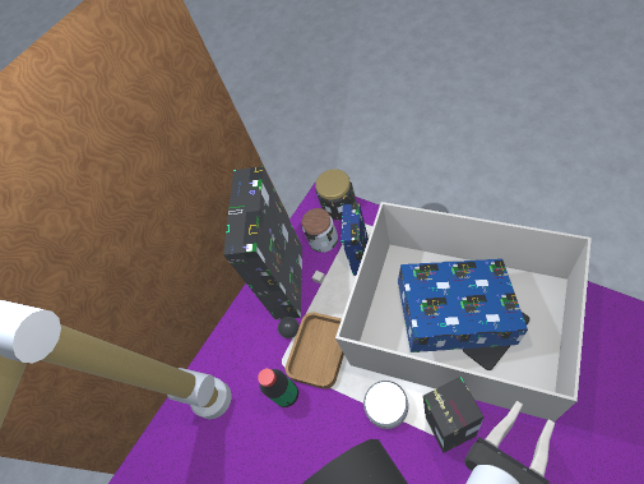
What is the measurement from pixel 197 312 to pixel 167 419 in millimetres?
378

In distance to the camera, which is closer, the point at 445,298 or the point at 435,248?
the point at 445,298

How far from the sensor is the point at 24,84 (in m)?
0.77

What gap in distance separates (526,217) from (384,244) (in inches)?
44.25

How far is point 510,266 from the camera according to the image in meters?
1.01

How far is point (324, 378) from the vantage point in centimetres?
98.7

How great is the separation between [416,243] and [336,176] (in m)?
0.24

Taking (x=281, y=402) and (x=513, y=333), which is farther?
(x=281, y=402)

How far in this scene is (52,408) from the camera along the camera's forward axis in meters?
1.04

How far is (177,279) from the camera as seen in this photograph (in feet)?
4.05

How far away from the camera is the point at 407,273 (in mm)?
927

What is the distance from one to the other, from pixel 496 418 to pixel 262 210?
1.917ft

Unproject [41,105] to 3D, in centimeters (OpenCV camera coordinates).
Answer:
(-45.0, -22.0, 79.7)

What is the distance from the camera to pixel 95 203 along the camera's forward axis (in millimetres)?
948

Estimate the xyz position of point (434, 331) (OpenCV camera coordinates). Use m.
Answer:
(0.203, 0.161, 0.849)

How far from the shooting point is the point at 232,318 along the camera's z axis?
1.11m

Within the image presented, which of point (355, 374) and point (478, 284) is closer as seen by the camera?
point (478, 284)
